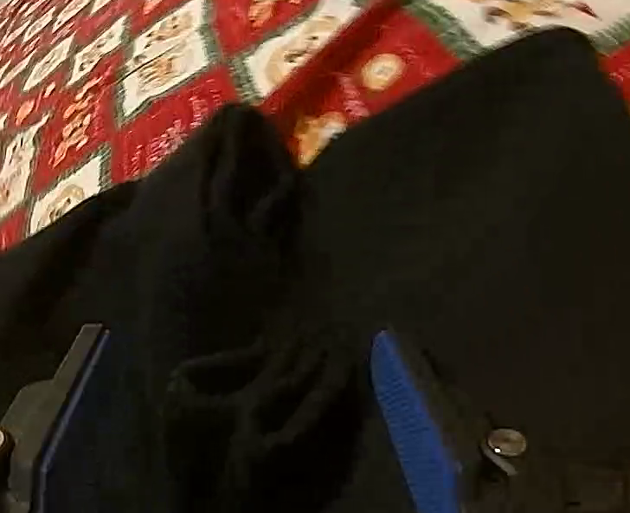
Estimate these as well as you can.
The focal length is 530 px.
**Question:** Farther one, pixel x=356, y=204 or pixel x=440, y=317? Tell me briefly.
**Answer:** pixel x=356, y=204

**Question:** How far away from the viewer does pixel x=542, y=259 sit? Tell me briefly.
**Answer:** Somewhere near 5.2 inches.

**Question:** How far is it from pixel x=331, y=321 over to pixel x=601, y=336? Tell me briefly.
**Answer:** Roughly 3.1 inches.

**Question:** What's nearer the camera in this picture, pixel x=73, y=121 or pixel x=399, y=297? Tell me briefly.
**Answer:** It looks like pixel x=399, y=297 is nearer.

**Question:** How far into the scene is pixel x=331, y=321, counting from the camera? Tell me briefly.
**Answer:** 6.2 inches, roughly.

